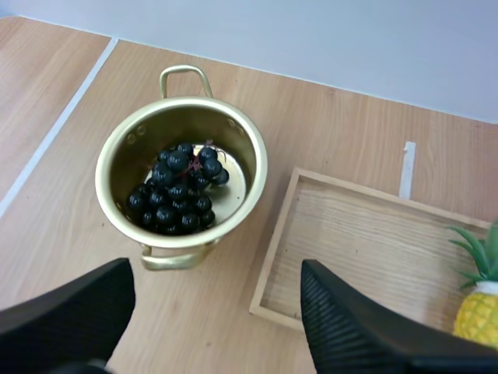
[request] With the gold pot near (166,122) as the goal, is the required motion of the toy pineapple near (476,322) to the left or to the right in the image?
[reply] left
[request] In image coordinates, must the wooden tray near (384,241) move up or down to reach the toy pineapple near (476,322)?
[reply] down
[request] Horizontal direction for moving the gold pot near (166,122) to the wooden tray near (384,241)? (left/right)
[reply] right
